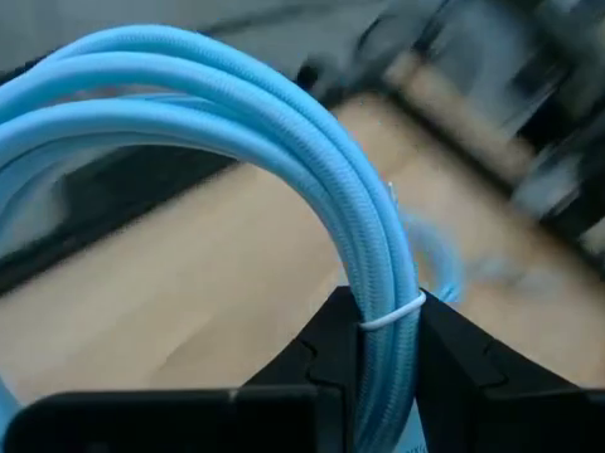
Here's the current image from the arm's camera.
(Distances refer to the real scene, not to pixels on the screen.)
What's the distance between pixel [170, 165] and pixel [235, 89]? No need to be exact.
0.37 m.
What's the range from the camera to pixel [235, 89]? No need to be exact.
0.08 m.
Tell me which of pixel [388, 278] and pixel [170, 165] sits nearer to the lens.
Pixel [388, 278].
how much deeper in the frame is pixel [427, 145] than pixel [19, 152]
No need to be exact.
0.55 m.
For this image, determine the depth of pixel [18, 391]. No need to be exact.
0.29 m.
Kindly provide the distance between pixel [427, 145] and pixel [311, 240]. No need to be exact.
0.31 m.
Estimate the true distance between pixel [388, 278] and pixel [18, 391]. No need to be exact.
0.30 m.
